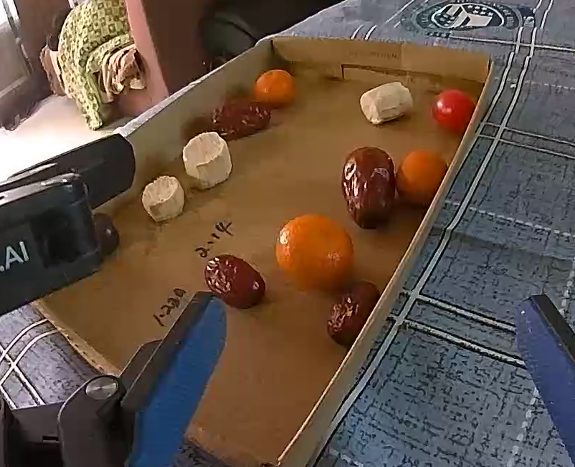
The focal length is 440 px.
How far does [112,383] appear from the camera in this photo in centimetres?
8.1

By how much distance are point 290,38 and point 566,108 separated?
0.242 m

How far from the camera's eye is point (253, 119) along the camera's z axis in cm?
31.2

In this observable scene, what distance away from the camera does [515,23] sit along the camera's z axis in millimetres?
391

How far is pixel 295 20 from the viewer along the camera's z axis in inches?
55.36

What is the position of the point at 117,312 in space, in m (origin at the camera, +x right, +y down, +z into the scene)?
(-0.091, 0.043, 0.222)

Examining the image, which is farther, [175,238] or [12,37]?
[12,37]

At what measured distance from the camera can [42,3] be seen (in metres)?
2.537

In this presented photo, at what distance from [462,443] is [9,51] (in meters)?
3.460

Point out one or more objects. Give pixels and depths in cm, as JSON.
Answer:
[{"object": "shallow cardboard tray", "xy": [305, 445], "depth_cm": 13.8}, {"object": "large date", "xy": [370, 186], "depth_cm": 21.9}, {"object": "smaller date", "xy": [352, 312], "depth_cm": 17.4}, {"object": "red tomato", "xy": [454, 109], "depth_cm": 26.1}, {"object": "small orange", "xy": [421, 175], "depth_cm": 21.7}, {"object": "red date", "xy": [235, 281], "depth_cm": 20.3}]

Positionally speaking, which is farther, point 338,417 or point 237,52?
point 237,52

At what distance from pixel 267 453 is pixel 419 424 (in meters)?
0.061

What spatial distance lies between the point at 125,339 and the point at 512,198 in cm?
22.5

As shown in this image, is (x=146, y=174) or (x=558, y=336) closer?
(x=558, y=336)

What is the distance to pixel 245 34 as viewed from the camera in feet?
4.417

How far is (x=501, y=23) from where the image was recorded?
1.303 ft

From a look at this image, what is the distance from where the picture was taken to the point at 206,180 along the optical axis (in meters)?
0.275

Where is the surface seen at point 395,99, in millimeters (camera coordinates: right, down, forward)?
(73, -91, 285)
